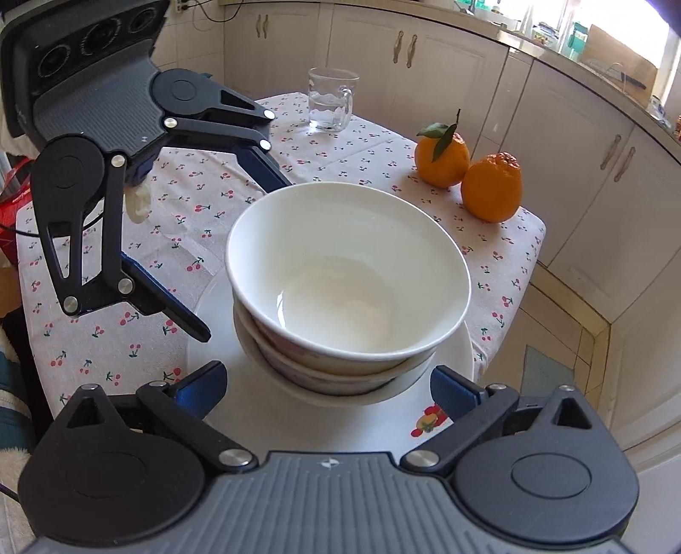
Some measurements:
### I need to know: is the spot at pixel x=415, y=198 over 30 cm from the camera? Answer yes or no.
Yes.

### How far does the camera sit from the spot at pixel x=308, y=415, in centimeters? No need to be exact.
18 cm.

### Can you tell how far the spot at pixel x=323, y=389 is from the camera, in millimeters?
123 mm.

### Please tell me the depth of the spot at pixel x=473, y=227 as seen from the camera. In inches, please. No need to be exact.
14 in.

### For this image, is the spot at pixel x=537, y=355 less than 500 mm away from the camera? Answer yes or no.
No.

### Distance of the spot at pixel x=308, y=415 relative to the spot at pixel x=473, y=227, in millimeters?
306 mm.

